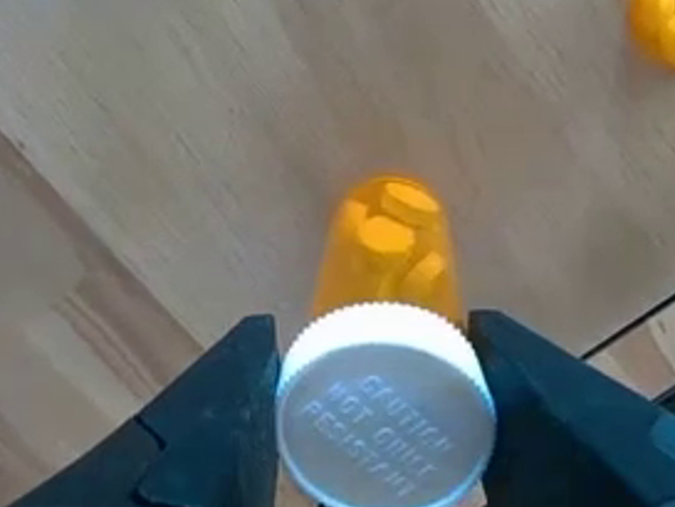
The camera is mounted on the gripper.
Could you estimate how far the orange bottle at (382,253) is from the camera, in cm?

Roughly 13 cm from the viewpoint.

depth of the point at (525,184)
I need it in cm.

About 15 cm from the camera.

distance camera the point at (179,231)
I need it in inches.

Depth: 6 in.

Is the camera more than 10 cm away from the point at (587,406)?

No.

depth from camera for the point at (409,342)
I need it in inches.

4 in.

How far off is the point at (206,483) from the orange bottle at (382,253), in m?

Approximately 0.07 m.

